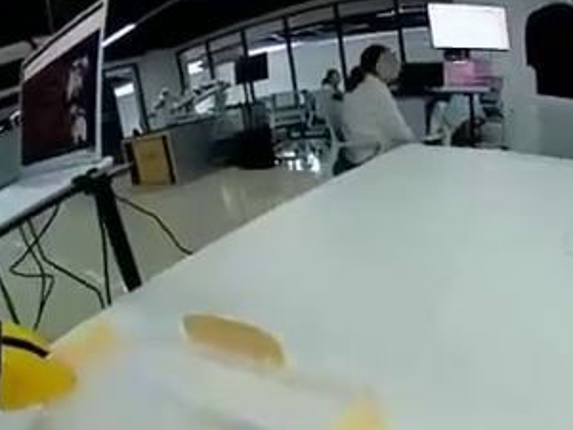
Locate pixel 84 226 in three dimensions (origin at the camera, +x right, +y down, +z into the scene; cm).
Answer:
(-185.6, 4.0, 339.5)

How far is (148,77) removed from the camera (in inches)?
210.66

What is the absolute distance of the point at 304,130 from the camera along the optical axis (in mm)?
4263

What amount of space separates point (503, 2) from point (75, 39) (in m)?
4.097

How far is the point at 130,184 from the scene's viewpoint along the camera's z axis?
4653mm

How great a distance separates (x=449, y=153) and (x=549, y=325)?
0.757m

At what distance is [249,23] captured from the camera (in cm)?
488.5

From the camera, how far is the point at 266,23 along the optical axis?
15.722 ft

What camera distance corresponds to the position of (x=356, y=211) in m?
0.612

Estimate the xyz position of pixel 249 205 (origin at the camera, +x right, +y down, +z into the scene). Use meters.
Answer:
(-0.278, -0.074, 3.013)

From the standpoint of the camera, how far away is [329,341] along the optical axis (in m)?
0.310

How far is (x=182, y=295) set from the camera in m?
0.430

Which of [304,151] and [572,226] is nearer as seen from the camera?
[572,226]

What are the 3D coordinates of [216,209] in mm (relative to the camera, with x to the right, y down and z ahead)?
(-533, -51, 3063)

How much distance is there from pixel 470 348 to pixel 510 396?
2.29 inches

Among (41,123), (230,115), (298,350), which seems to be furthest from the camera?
(230,115)

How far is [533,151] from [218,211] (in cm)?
237.9

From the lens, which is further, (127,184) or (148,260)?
(127,184)

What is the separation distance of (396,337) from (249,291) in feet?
0.559

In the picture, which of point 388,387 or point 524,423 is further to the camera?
point 388,387

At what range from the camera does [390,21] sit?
159.94 inches

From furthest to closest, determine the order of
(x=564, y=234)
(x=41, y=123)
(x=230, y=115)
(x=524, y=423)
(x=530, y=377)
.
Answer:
(x=230, y=115) → (x=41, y=123) → (x=564, y=234) → (x=530, y=377) → (x=524, y=423)

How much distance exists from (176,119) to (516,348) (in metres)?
4.755
